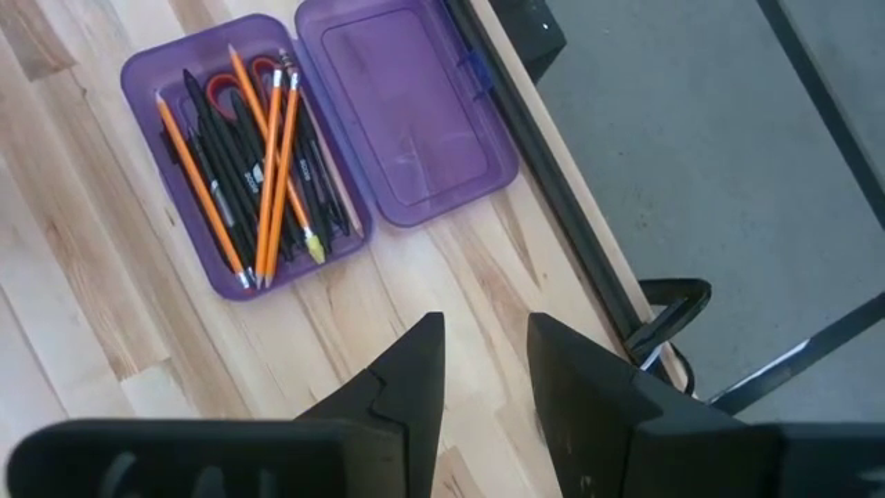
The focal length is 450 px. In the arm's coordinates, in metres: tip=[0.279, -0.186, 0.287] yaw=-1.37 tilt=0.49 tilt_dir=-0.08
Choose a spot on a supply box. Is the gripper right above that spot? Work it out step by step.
Supply box: pixel (416, 139)
Spot straight below the gripper: (410, 308)
Error right in the picture ≈ 0.004 m
Error up in the picture ≈ 0.156 m
Picture right, in the arm's axes = (cos(yaw), sin(yaw)) = (cos(-1.37), sin(-1.37)) = (0.199, -0.980)
Picture up, in the arm's axes = (-sin(yaw), cos(yaw)) = (0.980, 0.199)
Move = error right * picture right + error up * picture up = 0.004 * (0.199, -0.980) + 0.156 * (0.980, 0.199) = (0.154, 0.027) m
Target = tip + move = (0.279, -0.186) + (0.154, 0.027) = (0.433, -0.159) m
Distance to move = sqrt(0.154^2 + 0.027^2) = 0.156 m
Lined up (within 0.02 m)? 0.156 >= 0.02, so no
